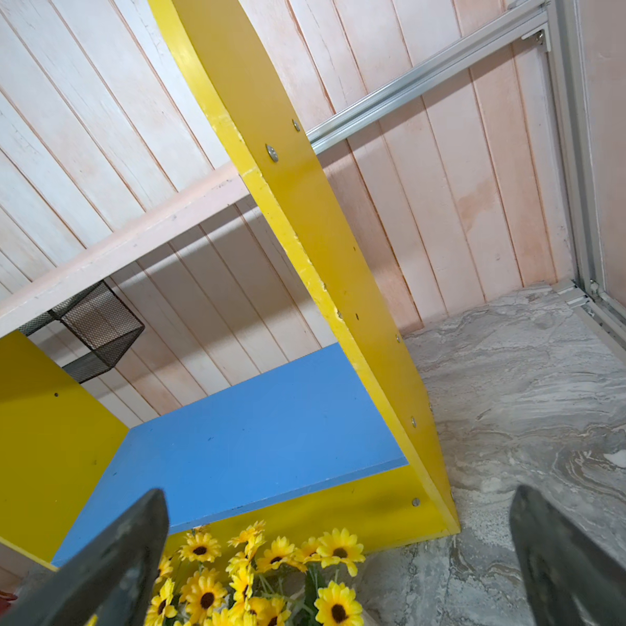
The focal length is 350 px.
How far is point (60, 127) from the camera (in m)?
0.54
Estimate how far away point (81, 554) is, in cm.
7.1
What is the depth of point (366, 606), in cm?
38.1
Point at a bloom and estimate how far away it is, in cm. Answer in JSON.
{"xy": [338, 549], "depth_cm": 28.7}
